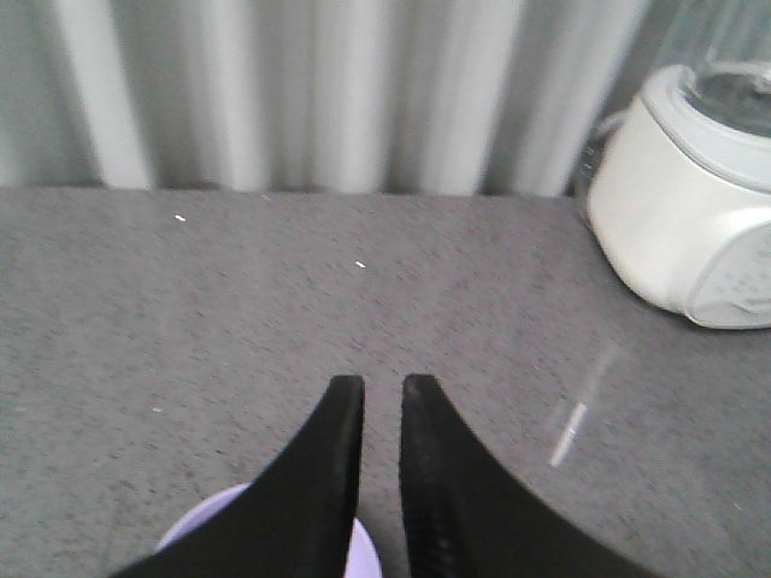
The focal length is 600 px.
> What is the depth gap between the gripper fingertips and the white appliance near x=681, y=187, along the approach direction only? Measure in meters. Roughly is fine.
about 0.37 meters
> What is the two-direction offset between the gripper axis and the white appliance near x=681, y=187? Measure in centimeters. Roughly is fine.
right: 24 centimeters, then down: 4 centimeters
